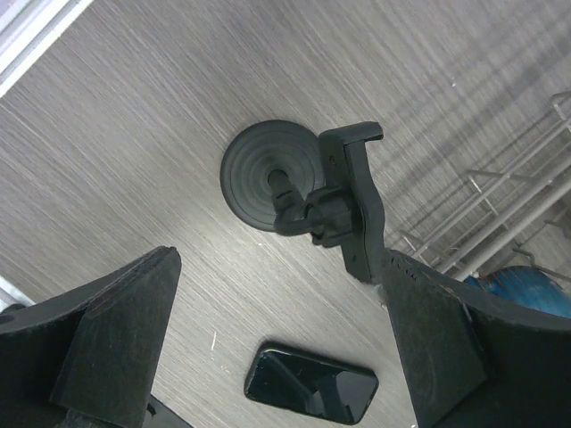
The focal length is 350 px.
camera range to the phone stand located at (267, 179) - 33.9 centimeters.
lens-to-spot at pixel (233, 271) distance - 37.6 centimeters.
more distant of the spot at pixel (47, 347) / the spot at pixel (353, 341) - The spot at pixel (353, 341).
